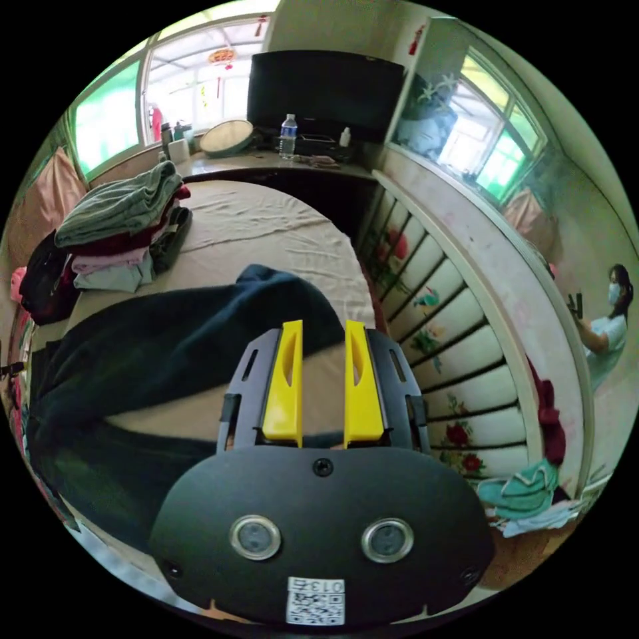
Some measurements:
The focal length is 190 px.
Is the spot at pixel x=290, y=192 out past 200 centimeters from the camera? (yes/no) no
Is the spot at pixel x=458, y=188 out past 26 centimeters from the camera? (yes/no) yes
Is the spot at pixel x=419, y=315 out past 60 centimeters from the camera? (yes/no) yes
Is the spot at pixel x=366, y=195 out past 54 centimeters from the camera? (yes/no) yes
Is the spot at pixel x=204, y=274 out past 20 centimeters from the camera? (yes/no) yes
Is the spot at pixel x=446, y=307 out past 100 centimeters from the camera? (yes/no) no
